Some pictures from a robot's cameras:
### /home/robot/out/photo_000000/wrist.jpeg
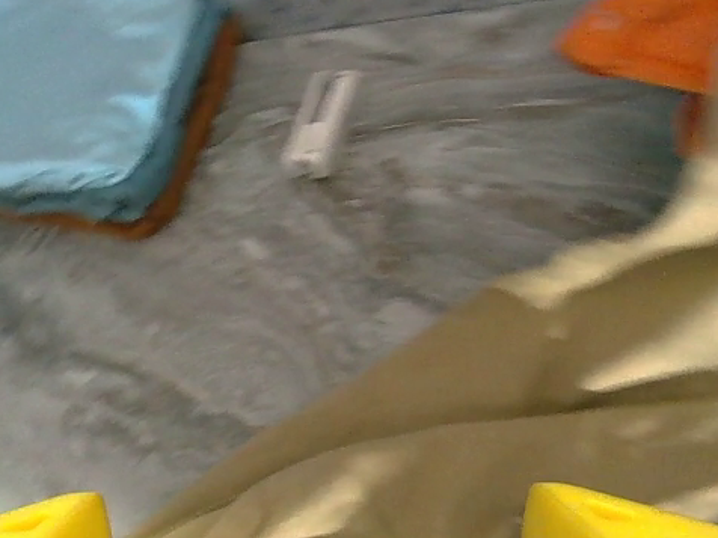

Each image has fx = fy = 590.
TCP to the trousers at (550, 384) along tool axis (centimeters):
22.6
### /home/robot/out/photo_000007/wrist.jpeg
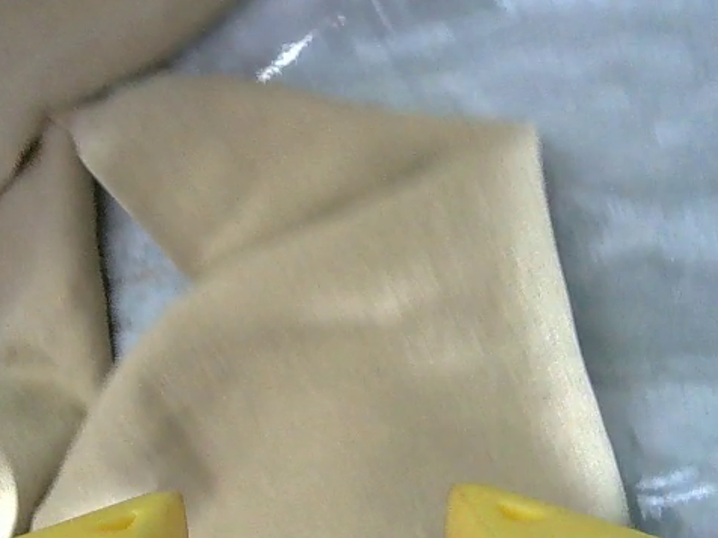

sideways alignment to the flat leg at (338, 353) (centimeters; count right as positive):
+0.8
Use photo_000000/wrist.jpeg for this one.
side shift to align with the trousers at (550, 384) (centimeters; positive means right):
+14.4
